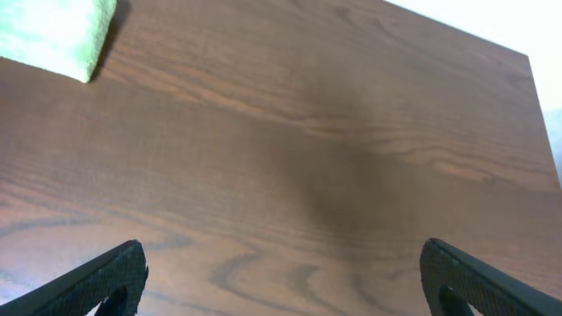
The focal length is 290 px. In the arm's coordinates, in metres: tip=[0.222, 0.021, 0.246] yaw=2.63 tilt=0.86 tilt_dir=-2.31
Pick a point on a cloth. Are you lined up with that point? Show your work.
Cloth: at (54, 30)
Where the gripper would land if lowered straight down: (223, 271)
Gap right in the image: about -0.222 m
Gap up in the image: about 0.263 m
Image right, in the arm's axes = (cos(yaw), sin(yaw)) = (cos(2.63), sin(2.63)) = (-0.872, 0.490)
Image up, in the arm's axes = (-sin(yaw), cos(yaw)) = (-0.490, -0.872)
Move = gap right * image right + gap up * image up = -0.222 * (-0.872, 0.490) + 0.263 * (-0.490, -0.872) = (0.065, -0.338) m
New position = tip + move = (0.222, 0.021) + (0.065, -0.338) = (0.287, -0.317) m
Length of the move = sqrt(0.065^2 + (-0.338)^2) = 0.344 m
Lined up (within 0.02 m)? 0.344 >= 0.02, so no
